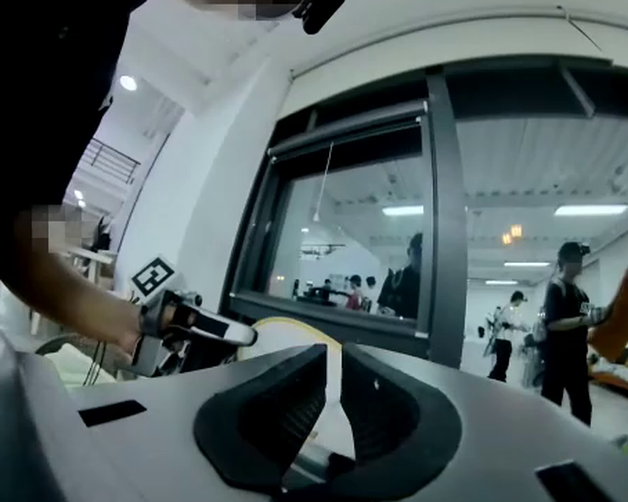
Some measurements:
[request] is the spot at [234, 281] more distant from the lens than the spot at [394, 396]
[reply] yep
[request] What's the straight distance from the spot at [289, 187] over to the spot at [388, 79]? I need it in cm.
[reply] The spot at [388, 79] lies at a distance from the spot at [289, 187] of about 77.7 cm.
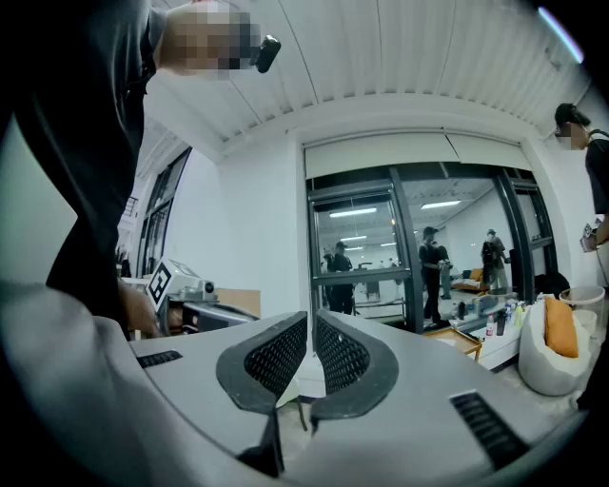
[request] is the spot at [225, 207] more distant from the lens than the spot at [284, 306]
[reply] yep
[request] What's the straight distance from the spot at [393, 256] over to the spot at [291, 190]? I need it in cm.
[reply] The spot at [291, 190] lies at a distance from the spot at [393, 256] of about 115.3 cm.
